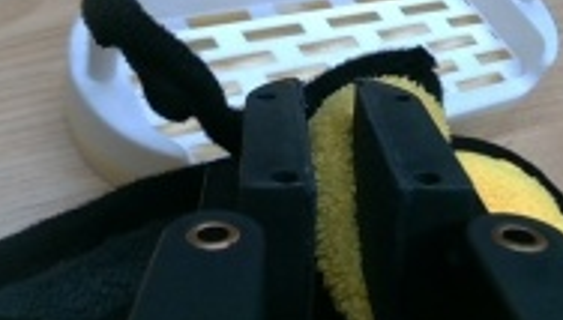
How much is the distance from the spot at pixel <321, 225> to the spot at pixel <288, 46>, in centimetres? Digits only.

12.2

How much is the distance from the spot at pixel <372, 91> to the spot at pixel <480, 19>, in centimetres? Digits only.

16.2

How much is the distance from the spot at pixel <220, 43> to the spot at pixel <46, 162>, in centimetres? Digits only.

6.2

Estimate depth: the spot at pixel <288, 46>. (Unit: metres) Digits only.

0.205

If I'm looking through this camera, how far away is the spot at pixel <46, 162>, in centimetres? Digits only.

17.4

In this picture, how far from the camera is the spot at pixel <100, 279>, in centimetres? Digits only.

9.0

